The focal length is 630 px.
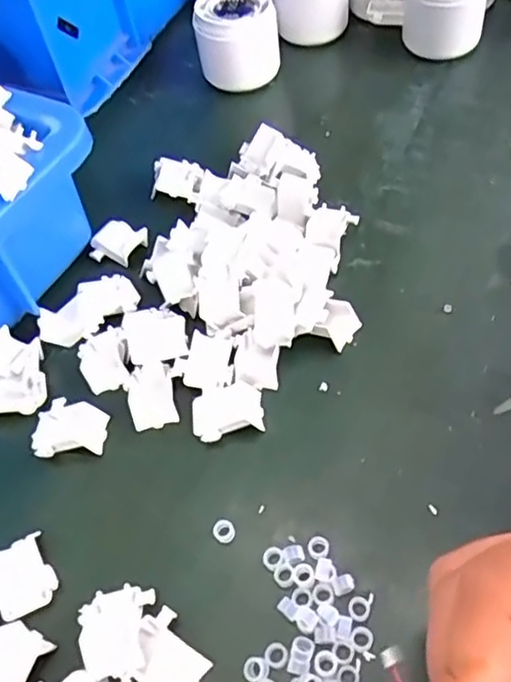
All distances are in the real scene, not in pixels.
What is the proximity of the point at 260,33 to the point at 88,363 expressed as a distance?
26.5cm

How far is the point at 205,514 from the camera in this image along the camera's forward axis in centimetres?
28.6

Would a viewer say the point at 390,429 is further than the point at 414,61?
No

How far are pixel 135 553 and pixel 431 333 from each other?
0.595ft

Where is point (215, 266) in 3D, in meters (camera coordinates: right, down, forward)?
(-0.021, -0.039, 0.335)

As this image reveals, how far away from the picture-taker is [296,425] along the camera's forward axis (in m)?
0.306

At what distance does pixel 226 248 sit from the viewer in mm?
345

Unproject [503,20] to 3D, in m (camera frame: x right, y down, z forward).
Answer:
(0.194, -0.250, 0.485)

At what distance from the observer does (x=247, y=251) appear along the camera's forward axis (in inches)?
13.81

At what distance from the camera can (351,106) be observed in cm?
44.4

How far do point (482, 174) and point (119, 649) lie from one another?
0.329 meters

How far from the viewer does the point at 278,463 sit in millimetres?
296

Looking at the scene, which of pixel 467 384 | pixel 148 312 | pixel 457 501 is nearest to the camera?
pixel 457 501

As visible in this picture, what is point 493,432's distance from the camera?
0.291m

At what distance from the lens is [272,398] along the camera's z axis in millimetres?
315

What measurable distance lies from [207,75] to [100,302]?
0.216 m

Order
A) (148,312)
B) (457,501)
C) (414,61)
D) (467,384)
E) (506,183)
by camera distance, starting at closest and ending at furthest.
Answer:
(457,501) → (467,384) → (148,312) → (506,183) → (414,61)

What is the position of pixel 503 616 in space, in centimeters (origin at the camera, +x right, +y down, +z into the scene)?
(6.3, 7.0, 15.7)

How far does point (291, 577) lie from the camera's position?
0.857 ft

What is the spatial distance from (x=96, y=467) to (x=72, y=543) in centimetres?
3.7

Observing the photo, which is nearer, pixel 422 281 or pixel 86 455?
pixel 86 455

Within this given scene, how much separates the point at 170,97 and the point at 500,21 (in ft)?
0.861

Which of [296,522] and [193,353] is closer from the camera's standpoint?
[296,522]
